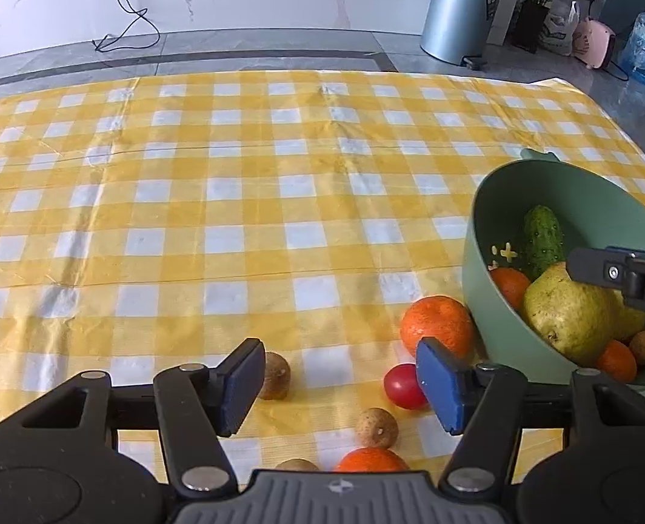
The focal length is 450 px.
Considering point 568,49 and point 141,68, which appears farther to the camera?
point 568,49

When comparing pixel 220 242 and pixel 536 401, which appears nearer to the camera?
pixel 536 401

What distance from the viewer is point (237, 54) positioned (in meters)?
1.366

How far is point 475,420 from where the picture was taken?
0.078 m

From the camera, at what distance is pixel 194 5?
1.384 metres

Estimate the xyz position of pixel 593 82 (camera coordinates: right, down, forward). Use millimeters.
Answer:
(1228, -806, 1665)

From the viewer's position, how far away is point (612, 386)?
8.2 cm

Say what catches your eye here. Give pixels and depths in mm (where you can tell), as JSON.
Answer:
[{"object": "green bowl", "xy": [484, 260]}, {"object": "red tomato", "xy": [405, 387], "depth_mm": 254}, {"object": "yellow checked cloth", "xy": [156, 229], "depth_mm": 334}, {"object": "mandarin", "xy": [438, 326]}, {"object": "metal bin", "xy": [462, 8], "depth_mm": 1333}]

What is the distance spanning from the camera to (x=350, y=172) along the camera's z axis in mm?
399

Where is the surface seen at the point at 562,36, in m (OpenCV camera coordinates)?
(1.117, -1.043, 1.701)

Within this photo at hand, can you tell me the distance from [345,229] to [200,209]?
117mm

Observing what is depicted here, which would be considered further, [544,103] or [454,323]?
[544,103]

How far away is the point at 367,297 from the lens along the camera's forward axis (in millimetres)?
313

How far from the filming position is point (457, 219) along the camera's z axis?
14.78 inches

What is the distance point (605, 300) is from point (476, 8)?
1473 mm

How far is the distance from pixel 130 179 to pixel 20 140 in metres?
0.163

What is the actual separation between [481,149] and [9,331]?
1.525 ft

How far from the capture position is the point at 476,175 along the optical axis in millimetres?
419
